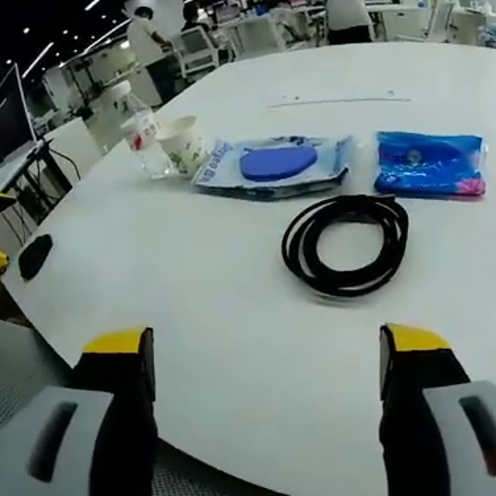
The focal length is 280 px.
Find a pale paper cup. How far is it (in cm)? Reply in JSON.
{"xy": [182, 138], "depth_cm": 37.1}
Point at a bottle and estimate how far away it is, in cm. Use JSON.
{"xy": [141, 128], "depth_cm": 39.1}
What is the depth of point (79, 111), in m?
4.336
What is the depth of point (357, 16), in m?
1.962
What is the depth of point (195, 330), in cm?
22.4
